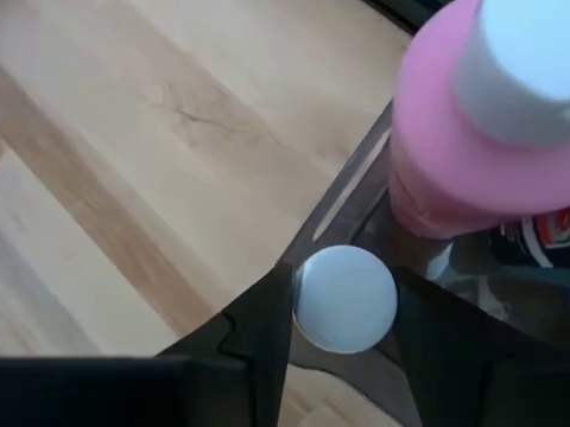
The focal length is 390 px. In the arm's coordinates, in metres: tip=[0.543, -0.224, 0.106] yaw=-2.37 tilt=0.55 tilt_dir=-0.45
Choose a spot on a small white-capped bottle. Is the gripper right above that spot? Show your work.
Small white-capped bottle: at (343, 298)
Spot straight below the gripper: (345, 280)
Gap right in the picture ≈ 0.001 m
Gap up in the picture ≈ -0.005 m
Picture right, in the arm's axes = (cos(yaw), sin(yaw)) = (cos(-2.37), sin(-2.37)) = (-0.717, -0.697)
Picture up, in the arm's axes = (-sin(yaw), cos(yaw)) = (0.697, -0.717)
Move = gap right * picture right + gap up * picture up = 0.001 * (-0.717, -0.697) + (-0.005) * (0.697, -0.717) = (-0.004, 0.003) m
Target = tip + move = (0.543, -0.224) + (-0.004, 0.003) = (0.539, -0.221) m
Length of the move = sqrt((-0.004)^2 + 0.003^2) = 0.005 m
Lined up (within 0.02 m)? 0.005 < 0.02, so yes
